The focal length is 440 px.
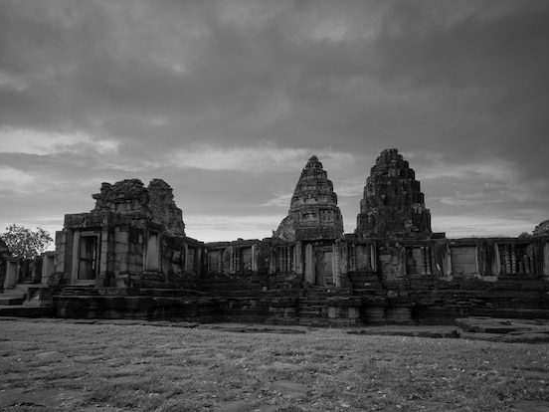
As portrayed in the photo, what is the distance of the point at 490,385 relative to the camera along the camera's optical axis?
5.36 metres

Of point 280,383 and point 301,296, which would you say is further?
point 301,296

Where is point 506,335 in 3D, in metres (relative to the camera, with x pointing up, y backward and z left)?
(-3.12, -10.58, -5.57)

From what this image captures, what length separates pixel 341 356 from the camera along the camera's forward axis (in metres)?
7.50

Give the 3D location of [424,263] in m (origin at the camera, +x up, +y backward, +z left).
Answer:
(-3.28, -25.15, -8.56)

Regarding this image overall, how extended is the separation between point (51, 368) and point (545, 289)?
23133 millimetres

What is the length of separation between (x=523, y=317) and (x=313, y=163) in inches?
1648

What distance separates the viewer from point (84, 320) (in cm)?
1361

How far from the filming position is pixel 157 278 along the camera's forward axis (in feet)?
73.0

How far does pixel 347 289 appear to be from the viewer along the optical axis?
23007mm

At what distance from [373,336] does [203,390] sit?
7.22 m

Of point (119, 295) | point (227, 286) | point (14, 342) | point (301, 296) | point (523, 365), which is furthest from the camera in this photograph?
point (227, 286)

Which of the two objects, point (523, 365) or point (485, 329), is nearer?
point (523, 365)

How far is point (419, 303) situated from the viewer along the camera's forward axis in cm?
2166

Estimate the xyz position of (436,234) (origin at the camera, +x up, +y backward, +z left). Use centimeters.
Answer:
(-196, -3031, -1114)

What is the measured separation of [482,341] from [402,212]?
34228mm

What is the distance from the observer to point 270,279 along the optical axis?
27.4 m

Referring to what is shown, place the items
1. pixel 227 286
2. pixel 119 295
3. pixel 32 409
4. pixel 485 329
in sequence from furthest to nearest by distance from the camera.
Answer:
pixel 227 286, pixel 119 295, pixel 485 329, pixel 32 409

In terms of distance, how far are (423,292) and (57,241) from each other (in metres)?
19.5

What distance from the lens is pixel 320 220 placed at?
55993 mm

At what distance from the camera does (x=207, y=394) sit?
16.0 ft

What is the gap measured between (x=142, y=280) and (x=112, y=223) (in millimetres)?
3210

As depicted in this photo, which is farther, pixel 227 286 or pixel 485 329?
pixel 227 286
